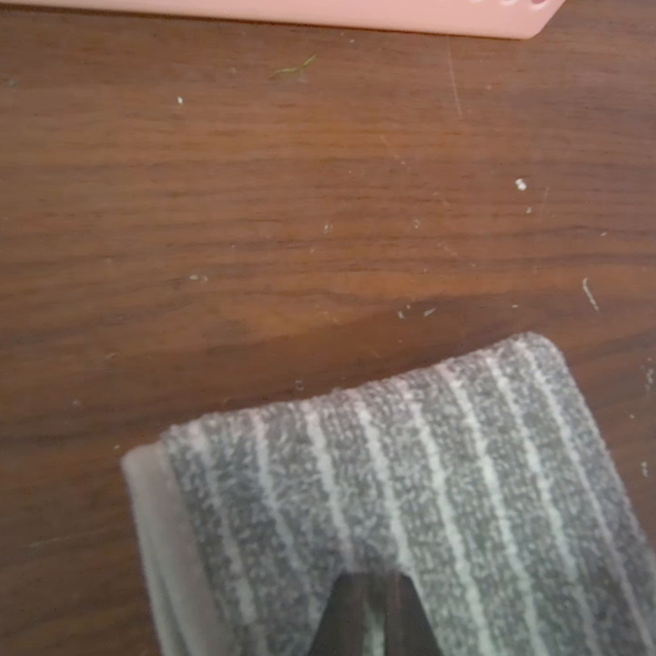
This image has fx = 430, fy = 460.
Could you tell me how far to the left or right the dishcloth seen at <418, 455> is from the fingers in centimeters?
1.2cm to the right

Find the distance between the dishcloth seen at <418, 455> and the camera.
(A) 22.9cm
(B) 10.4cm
(B) 10.4cm

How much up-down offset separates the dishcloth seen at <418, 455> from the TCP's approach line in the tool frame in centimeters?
1.5cm up

